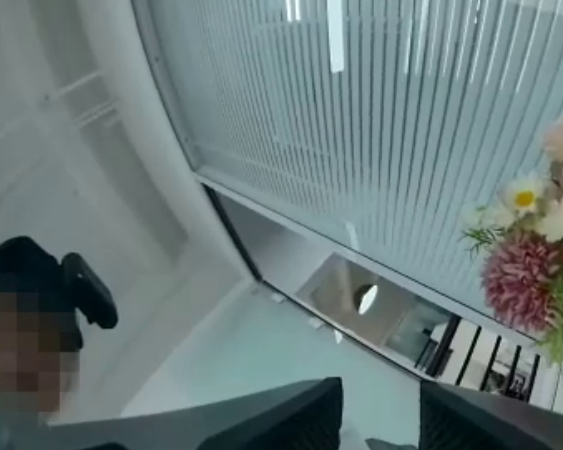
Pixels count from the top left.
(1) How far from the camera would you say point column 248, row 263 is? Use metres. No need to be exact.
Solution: 1.78 m
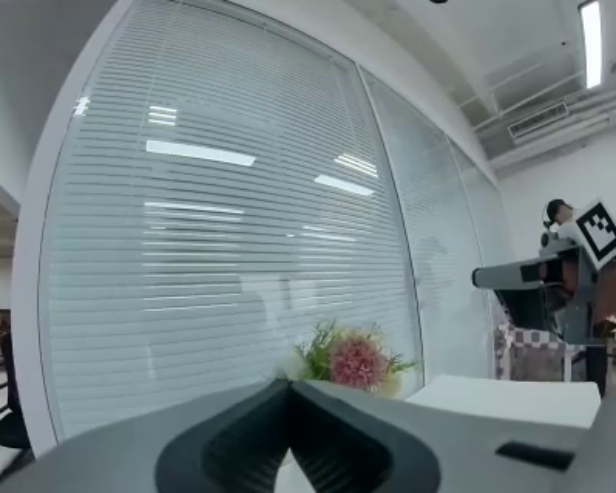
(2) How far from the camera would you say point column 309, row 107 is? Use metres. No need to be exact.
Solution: 0.80 m
